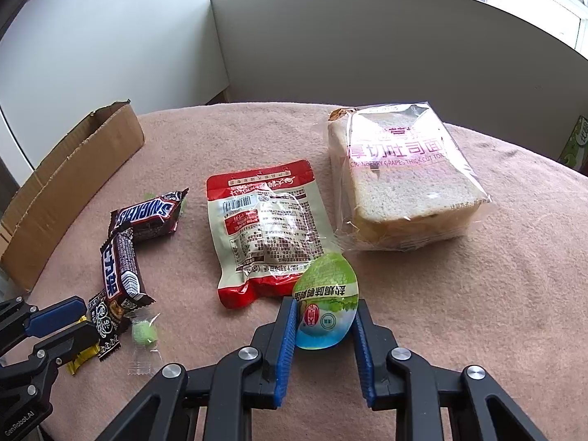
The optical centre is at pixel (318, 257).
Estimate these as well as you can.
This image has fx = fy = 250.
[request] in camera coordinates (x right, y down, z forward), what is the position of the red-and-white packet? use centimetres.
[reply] (-3.0, -0.7, 14.7)
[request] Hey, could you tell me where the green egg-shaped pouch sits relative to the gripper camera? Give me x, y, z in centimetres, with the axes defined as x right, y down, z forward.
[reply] (0.2, 2.6, 11.0)
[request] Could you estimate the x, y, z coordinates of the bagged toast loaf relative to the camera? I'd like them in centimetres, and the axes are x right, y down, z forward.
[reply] (4.6, -3.5, 13.6)
